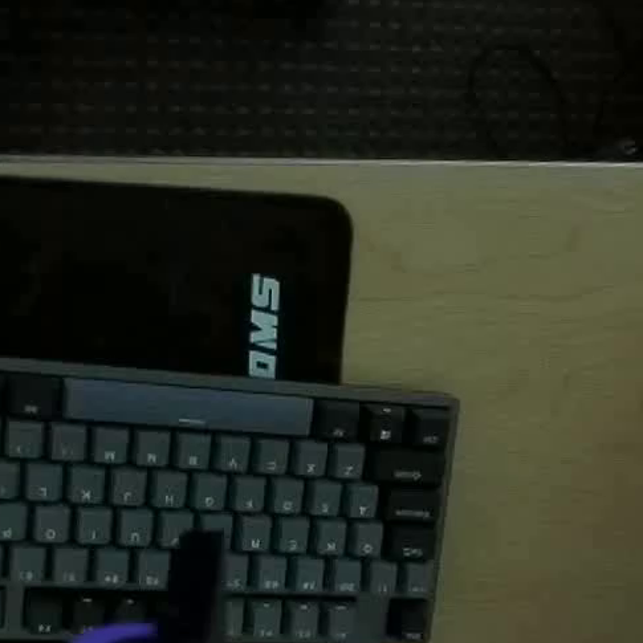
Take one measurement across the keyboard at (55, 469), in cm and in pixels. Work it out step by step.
True size ~ 12.8 cm
Opposite edges: (49, 639), (59, 363)
Size in pixels = sqrt((59 - 49)**2 + (639 - 363)**2) = 276 px
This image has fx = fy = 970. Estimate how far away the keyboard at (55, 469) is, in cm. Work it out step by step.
Distance from the camera = focal length * true size / size in pixels = 970 * 12.8 / 276 = 45.0 cm
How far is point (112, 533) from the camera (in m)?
0.456
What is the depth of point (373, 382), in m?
0.499
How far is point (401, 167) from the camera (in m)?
0.476
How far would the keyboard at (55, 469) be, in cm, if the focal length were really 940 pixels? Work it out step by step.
Distance from the camera = focal length * true size / size in pixels = 940 * 12.8 / 276 = 43.6 cm
